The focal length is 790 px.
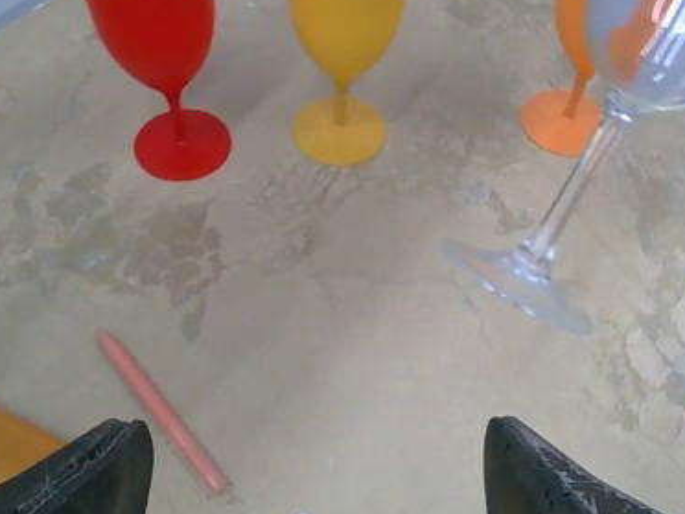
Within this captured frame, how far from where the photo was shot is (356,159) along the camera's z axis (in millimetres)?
619

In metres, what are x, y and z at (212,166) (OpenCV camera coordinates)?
(-0.099, -0.068, 0.608)

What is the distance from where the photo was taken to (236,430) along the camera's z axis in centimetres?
48.6

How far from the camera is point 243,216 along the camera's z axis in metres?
0.583

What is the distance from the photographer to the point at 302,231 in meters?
0.578

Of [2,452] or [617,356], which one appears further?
[617,356]

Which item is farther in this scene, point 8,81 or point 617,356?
point 8,81

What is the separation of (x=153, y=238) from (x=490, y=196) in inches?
9.94

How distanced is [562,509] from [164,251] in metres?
0.492

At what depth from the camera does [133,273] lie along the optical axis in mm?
550

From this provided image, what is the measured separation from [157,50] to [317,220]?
163 millimetres

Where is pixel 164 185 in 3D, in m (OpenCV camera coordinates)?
(-0.133, -0.053, 0.597)

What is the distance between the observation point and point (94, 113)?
0.639 metres

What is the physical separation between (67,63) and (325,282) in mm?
304

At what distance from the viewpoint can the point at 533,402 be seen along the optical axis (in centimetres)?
50.6

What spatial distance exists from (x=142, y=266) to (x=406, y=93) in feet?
0.866

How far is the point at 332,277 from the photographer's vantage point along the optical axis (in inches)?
21.88

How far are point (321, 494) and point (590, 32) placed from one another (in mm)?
299

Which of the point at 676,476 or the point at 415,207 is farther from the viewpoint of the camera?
the point at 415,207

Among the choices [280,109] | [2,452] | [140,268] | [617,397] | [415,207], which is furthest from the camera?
[280,109]

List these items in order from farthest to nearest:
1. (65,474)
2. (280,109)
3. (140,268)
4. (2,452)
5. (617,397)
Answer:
1. (280,109)
2. (140,268)
3. (617,397)
4. (2,452)
5. (65,474)

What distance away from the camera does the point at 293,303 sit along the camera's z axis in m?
0.542

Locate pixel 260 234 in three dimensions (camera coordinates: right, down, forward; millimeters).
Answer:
(-59, -15, 575)
